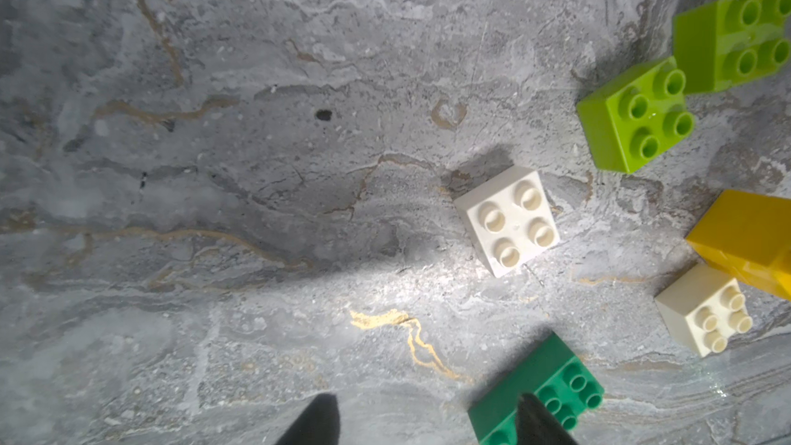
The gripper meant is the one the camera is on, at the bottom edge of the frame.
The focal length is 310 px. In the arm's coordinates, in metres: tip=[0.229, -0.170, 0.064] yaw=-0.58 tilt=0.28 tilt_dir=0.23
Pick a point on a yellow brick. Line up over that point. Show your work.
Yellow brick: pixel (774, 240)
Going straight down, the gripper lands at: (405, 318)
Error right in the picture ≈ 0.159 m
Error up in the picture ≈ 0.036 m
Picture right, in the arm's axes = (cos(yaw), sin(yaw)) = (cos(-0.58), sin(-0.58)) = (0.836, -0.548)
Picture up, in the arm's axes = (-sin(yaw), cos(yaw)) = (0.548, 0.836)
Move = error right × picture right + error up × picture up = 0.159 × (0.836, -0.548) + 0.036 × (0.548, 0.836) = (0.153, -0.057) m
Target = tip + move = (0.229, -0.170) + (0.153, -0.057) = (0.382, -0.227) m
Distance to move = √(0.153² + (-0.057)²) = 0.163 m
Already lined up (within 0.02 m)? 0.163 ≥ 0.02, so no
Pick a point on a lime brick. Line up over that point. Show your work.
Lime brick: pixel (637, 119)
Going straight down, the gripper lands at: (405, 318)
Error right in the picture ≈ 0.087 m
Error up in the picture ≈ 0.083 m
Picture right, in the arm's axes = (cos(yaw), sin(yaw)) = (cos(-0.58), sin(-0.58)) = (0.836, -0.548)
Picture up, in the arm's axes = (-sin(yaw), cos(yaw)) = (0.548, 0.836)
Move = error right × picture right + error up × picture up = 0.087 × (0.836, -0.548) + 0.083 × (0.548, 0.836) = (0.118, 0.022) m
Target = tip + move = (0.229, -0.170) + (0.118, 0.022) = (0.347, -0.148) m
Distance to move = √(0.118² + 0.022²) = 0.120 m
Already lined up (within 0.02 m)? 0.120 ≥ 0.02, so no
